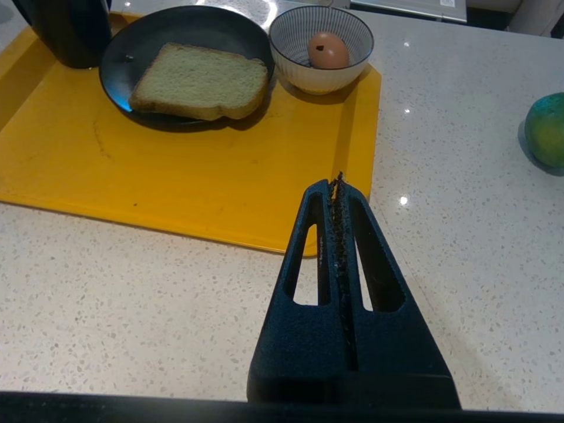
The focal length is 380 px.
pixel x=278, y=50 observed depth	42.2 cm
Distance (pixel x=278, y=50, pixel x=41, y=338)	35.8 cm
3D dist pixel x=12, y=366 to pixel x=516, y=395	38.6 cm
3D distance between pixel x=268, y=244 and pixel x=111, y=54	30.8 cm
